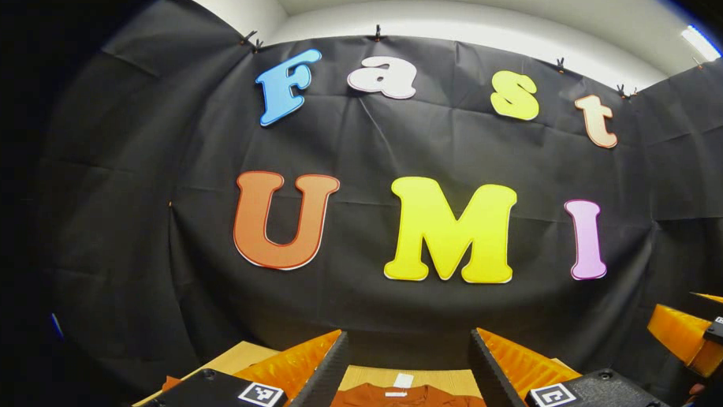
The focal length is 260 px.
Give me the depth of point [526, 69].
a. 655 mm
b. 1366 mm
Answer: a.
Which has more distance from the camera: point [351, 56] or point [344, 298]?
a. point [351, 56]
b. point [344, 298]
Answer: a.
Need depth of point [586, 192] from the camera.
a. 857 mm
b. 540 mm
c. 2151 mm
d. 1357 mm
Answer: b.
How far apart are point [351, 56] and point [259, 330] in real space, point to point?
a. 1904 mm
b. 1054 mm
Answer: b.
Depth of point [259, 330] from the viewer?
a. 181 mm
b. 1224 mm
c. 342 mm
d. 647 mm
Answer: d.
